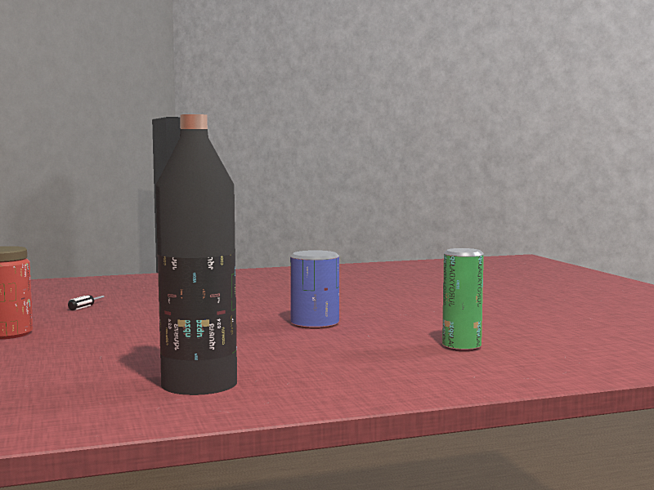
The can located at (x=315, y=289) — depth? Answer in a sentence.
Its depth is about 48.8 inches.
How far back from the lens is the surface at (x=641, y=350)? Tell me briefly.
About 44.3 inches.
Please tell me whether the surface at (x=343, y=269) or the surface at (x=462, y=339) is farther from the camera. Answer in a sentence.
The surface at (x=343, y=269) sits farther back.
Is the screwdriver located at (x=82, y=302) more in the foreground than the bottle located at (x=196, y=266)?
No
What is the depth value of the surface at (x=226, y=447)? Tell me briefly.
About 32.3 inches.
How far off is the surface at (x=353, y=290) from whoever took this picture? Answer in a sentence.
I'd say 61.5 inches.
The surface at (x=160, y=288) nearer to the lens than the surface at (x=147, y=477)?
Yes
